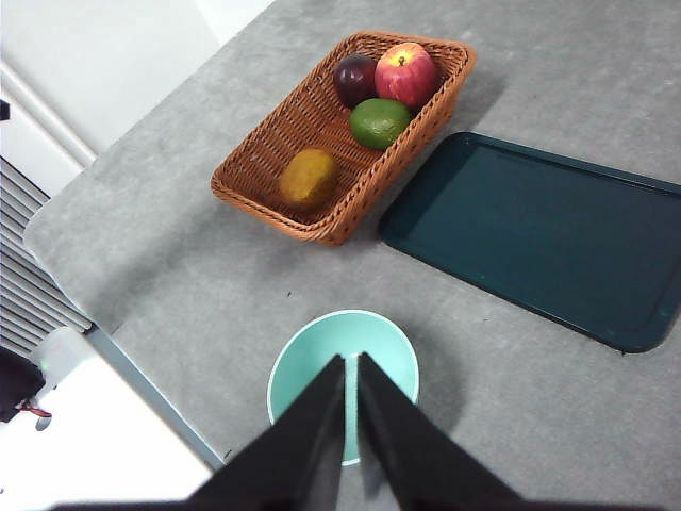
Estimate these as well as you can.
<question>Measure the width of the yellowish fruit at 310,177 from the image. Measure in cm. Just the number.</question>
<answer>7.2</answer>
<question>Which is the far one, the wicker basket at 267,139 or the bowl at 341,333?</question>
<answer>wicker basket</answer>
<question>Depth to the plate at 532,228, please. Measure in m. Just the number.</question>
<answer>0.441</answer>
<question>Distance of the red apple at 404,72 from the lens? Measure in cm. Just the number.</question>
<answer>51.2</answer>
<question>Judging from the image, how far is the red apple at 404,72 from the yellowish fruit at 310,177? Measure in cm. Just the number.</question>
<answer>15.1</answer>
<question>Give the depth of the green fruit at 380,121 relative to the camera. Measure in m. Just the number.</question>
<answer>0.509</answer>
